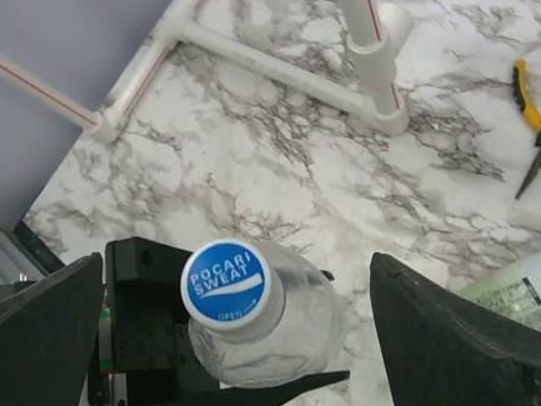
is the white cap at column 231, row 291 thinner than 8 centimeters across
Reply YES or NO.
YES
